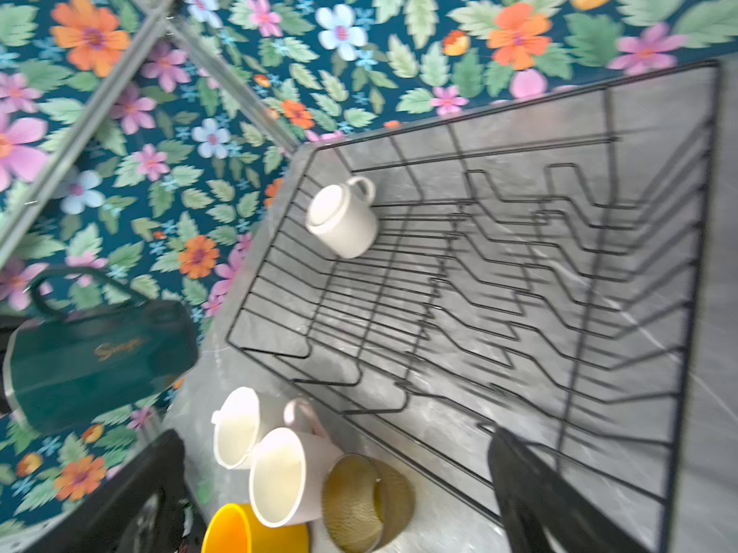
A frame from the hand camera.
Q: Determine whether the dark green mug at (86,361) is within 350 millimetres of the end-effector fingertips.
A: Yes
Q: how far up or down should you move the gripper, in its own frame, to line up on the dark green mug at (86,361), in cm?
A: 6.9 down
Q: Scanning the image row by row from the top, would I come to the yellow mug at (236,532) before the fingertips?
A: No
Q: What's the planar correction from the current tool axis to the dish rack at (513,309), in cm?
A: 20.0 to the right, 10.0 down
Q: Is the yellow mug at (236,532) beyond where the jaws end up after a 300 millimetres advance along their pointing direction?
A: No
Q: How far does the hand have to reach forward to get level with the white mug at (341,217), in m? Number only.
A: 0.354
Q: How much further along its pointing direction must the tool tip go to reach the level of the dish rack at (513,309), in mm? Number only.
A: 223
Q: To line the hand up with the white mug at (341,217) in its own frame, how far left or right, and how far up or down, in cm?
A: 1.8 to the right, 4.5 down
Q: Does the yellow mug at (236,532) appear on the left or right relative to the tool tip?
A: left
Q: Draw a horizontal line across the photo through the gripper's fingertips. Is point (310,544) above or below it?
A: Below
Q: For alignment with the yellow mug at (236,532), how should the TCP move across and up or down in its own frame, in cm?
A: 11.1 to the left, 34.8 down
